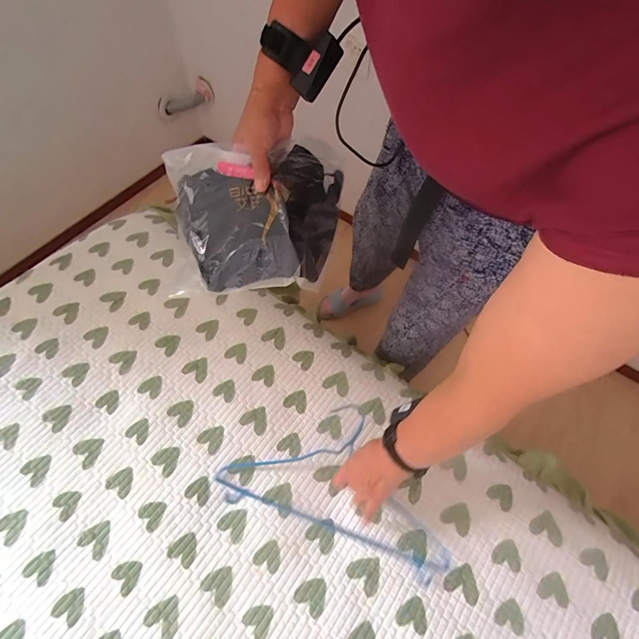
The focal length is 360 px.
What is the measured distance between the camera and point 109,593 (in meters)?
0.543

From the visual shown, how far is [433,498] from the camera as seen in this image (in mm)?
617

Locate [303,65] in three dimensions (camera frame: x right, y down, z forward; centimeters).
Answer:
(-1.9, -30.1, 42.5)

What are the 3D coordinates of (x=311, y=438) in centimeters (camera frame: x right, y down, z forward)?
(-1.6, 22.0, 66.2)

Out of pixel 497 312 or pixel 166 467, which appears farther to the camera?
pixel 166 467

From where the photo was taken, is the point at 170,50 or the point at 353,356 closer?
the point at 353,356

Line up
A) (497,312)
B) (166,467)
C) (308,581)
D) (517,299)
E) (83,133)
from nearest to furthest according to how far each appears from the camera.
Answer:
(517,299) < (497,312) < (308,581) < (166,467) < (83,133)

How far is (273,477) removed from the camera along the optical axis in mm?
629

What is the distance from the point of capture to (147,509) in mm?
599

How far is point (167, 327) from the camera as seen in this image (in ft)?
2.511

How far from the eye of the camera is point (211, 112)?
5.320 ft

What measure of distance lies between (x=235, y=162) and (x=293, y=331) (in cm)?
36.7

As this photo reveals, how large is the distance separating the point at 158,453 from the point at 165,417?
6.5 centimetres

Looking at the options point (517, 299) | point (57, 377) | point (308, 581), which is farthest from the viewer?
point (57, 377)

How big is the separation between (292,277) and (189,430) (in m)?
0.369

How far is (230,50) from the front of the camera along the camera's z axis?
155.1 cm

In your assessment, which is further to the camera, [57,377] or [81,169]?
[81,169]

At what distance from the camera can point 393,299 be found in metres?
1.234

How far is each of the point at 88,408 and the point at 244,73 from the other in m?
1.637

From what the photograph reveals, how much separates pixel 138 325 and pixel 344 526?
0.564m

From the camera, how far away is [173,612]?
0.534 metres

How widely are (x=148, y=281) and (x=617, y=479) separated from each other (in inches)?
58.93

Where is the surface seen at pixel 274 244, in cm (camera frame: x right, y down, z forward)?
(-6.2, -10.4, 49.9)
